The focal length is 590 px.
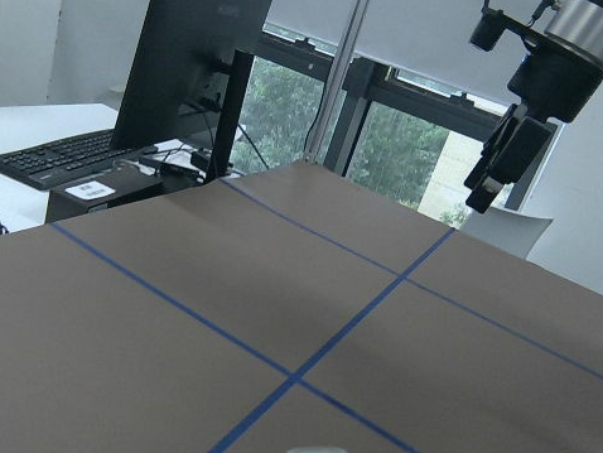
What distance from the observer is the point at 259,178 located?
45.30 inches

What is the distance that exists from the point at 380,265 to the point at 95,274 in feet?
1.496

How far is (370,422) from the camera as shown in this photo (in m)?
0.624

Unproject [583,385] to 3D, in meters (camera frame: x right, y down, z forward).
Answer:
(0.391, 0.221, 0.828)

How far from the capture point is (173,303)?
2.326 ft

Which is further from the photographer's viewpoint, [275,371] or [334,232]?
[334,232]

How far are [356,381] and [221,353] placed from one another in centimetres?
16.0

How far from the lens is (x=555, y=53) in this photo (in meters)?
0.564

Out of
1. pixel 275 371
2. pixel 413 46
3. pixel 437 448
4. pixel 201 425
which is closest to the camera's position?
pixel 201 425

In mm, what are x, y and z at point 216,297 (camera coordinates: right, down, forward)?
(-110, 91, 751)

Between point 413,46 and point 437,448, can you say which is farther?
point 413,46

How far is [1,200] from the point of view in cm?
100.5

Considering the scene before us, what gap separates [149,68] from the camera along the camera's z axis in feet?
3.270

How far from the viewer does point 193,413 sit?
0.564m

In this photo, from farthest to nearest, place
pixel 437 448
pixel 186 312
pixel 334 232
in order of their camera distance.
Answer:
1. pixel 334 232
2. pixel 186 312
3. pixel 437 448

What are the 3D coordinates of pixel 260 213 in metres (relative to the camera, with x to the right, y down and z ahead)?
(-0.071, -0.022, 1.003)

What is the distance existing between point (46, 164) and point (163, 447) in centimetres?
82.1

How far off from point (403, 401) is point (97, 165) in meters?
0.852

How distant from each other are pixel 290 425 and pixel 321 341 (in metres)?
0.158

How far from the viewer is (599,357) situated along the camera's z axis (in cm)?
92.7

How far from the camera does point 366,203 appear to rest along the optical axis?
120.7 centimetres

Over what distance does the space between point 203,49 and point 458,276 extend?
63.4 centimetres

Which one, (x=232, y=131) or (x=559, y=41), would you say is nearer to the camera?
(x=559, y=41)
